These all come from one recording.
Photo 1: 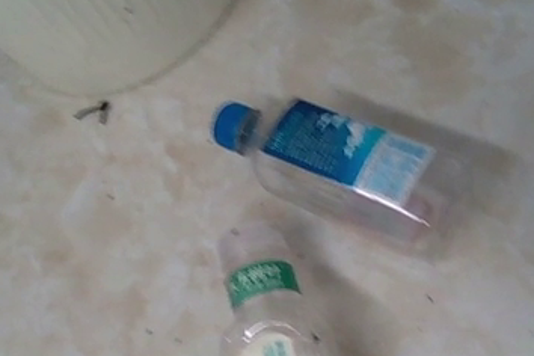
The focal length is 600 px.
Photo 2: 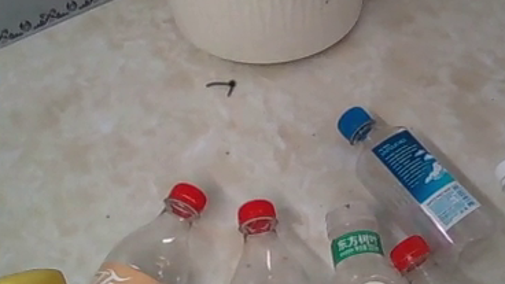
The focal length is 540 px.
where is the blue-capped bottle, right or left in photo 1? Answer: right
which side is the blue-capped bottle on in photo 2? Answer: right
